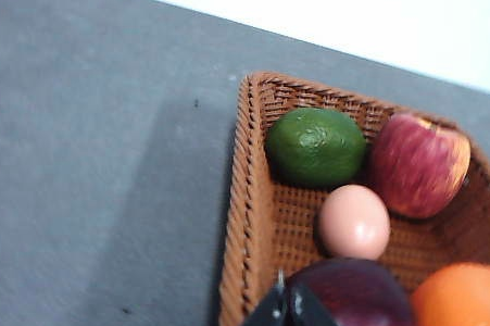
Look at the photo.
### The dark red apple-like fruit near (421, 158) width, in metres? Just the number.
0.068

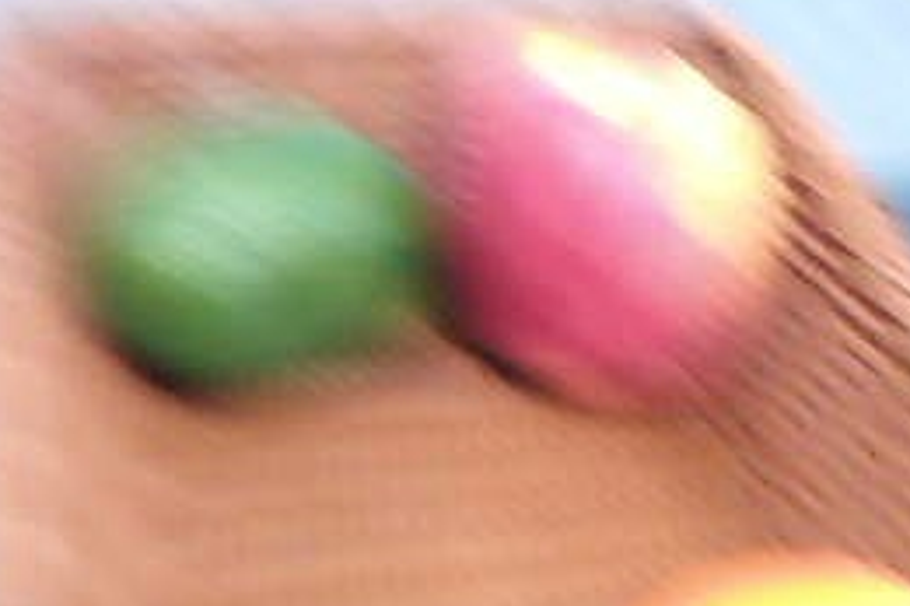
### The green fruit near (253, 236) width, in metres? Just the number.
0.073

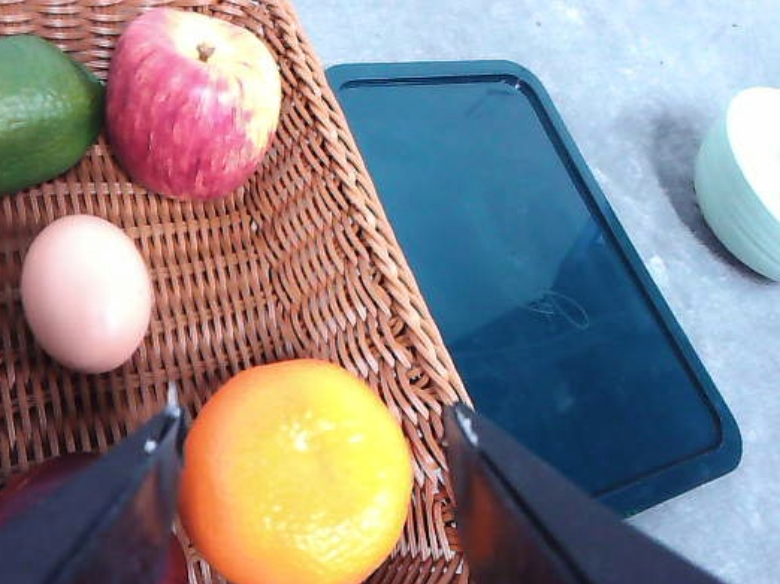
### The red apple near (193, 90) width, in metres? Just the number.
0.067

